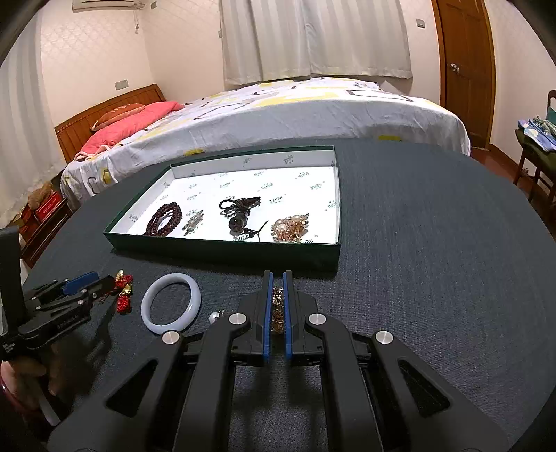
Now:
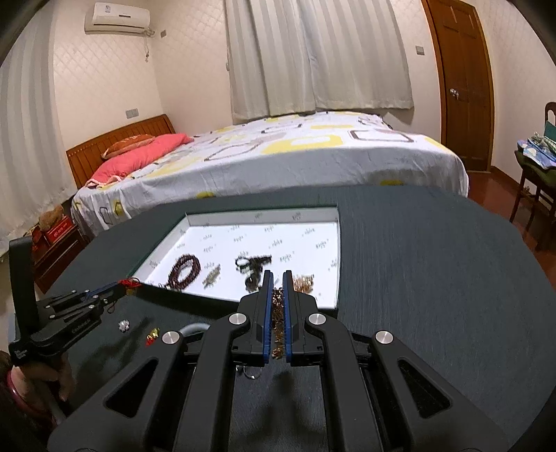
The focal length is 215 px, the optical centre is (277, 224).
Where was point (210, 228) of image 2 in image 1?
[195, 178]
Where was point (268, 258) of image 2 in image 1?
[257, 200]
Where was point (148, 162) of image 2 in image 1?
[138, 129]
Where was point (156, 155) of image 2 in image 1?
[146, 122]
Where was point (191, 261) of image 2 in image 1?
[172, 211]
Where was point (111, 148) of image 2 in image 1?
[100, 120]
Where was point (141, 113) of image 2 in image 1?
[131, 84]
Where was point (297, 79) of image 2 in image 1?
[292, 45]
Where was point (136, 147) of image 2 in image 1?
[125, 116]
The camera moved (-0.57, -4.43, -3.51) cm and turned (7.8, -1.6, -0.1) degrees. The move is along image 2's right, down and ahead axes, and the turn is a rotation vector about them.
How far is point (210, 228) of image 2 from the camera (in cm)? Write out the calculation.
In image 1: (195, 178)
Lens distortion: too large to triangulate
Estimated depth ≈ 44.0 cm
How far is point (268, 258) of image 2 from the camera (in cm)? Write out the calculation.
In image 1: (257, 200)
Lens distortion: small
Without the rotation = (257, 200) rotated by (-7.8, 1.6, 0.1) degrees = (263, 229)
Disparity in y = 229 − 258 = -29 px
Pixels from centre = 229 − 224 = 5 px
Depth = (focal length × move down − pixels from centre × move ahead) ÷ disparity = (215 × (-4.43) − 5 × (-3.51)) ÷ (-29) = (-952.45 − (-17.55)) ÷ (-29) = -934.9 ÷ (-29) = 32.2 cm
